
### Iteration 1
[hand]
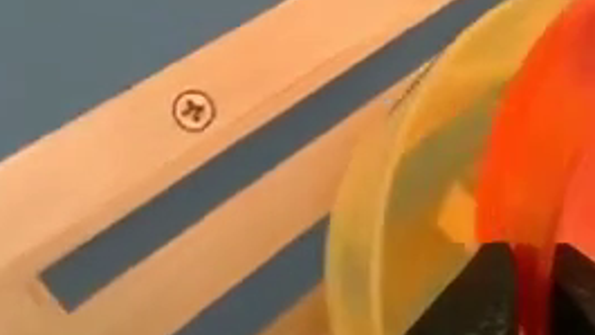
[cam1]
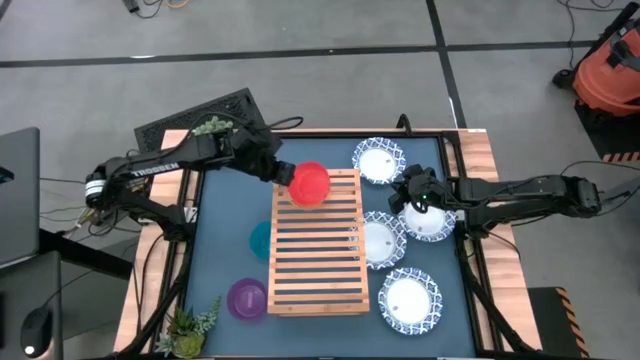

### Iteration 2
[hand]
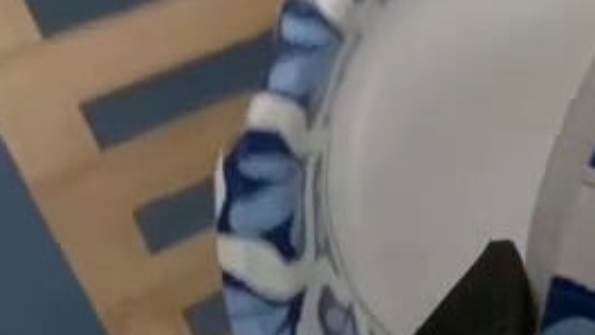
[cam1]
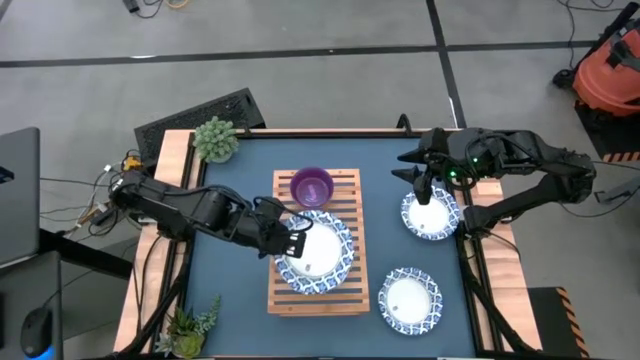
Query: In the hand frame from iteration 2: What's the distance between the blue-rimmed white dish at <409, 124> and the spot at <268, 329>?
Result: Around 71 millimetres
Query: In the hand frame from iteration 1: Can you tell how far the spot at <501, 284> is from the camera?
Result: Around 86 millimetres
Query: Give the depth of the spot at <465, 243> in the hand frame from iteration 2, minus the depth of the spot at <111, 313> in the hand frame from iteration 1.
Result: 49 millimetres
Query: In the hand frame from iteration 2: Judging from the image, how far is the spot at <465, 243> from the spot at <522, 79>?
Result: Around 48 millimetres
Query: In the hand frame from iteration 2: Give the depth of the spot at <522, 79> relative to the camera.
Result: Around 194 millimetres
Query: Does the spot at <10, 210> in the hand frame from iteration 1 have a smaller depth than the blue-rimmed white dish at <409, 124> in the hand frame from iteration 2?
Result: Yes
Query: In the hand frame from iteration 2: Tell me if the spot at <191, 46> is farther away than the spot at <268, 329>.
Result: Yes
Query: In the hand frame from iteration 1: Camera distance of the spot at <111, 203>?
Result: Around 150 millimetres
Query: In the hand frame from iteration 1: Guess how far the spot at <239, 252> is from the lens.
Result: Around 158 millimetres
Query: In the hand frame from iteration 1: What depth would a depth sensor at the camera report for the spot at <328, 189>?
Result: Around 168 millimetres
